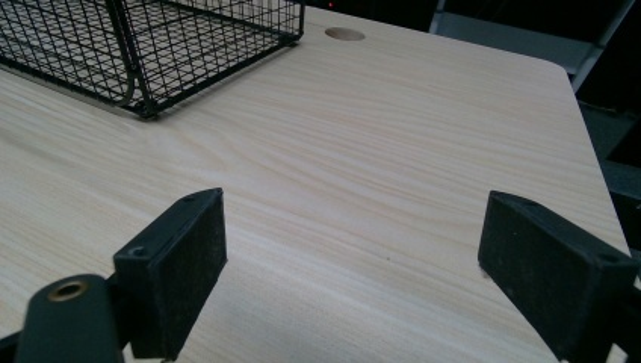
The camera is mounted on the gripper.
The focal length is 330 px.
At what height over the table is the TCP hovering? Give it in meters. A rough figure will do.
0.05 m
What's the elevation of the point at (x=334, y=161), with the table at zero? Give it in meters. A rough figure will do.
0.00 m
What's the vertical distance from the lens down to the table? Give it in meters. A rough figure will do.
0.13 m
